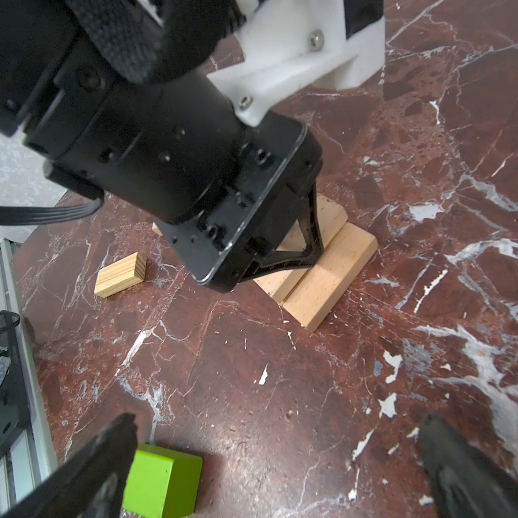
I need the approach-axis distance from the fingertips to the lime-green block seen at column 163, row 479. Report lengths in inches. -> around 1.6 inches
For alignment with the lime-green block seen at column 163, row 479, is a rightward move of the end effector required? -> nope
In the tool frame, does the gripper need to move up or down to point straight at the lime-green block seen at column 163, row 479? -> down
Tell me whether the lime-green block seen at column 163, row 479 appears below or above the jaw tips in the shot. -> below
